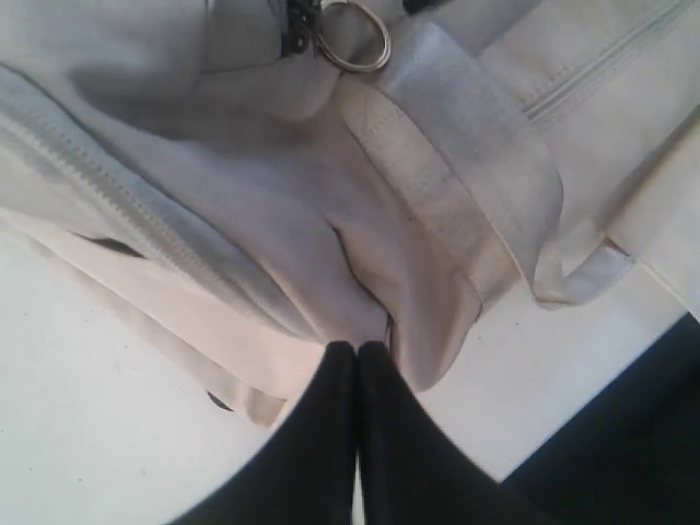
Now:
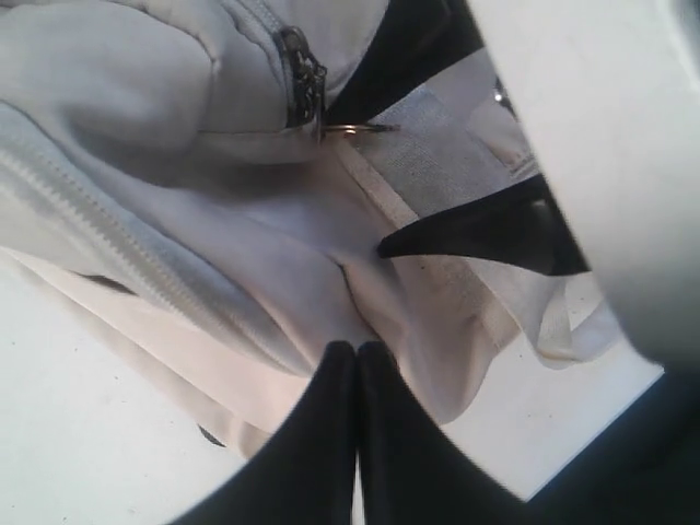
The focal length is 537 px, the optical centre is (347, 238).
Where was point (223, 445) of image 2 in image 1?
[231, 410]
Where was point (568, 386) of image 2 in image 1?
[567, 351]
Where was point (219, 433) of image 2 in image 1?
[227, 398]
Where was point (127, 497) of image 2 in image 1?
[139, 460]
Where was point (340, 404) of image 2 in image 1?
on the gripper
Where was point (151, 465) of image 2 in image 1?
[162, 430]
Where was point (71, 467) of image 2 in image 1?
[84, 432]
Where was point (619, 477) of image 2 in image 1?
[617, 438]
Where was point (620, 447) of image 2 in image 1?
[619, 410]
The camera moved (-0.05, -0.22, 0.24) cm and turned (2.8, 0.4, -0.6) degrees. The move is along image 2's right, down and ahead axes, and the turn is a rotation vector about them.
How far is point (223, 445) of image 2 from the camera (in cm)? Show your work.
In image 1: (231, 410)
Lens distortion: small
With the camera's turn undone = (231, 410) rotated by (-2.8, -0.4, 0.6) degrees = (223, 438)
Shift in y = 438 - 445 = -7 px, too small to triangulate
Depth ~ 25.9 cm
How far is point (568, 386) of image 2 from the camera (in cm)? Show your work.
In image 1: (567, 351)
Lens distortion: small
With the camera's turn undone = (567, 351) rotated by (-2.8, -0.4, 0.6) degrees = (564, 381)
Shift in y = 381 - 386 = -5 px, too small to triangulate
Depth ~ 27.3 cm
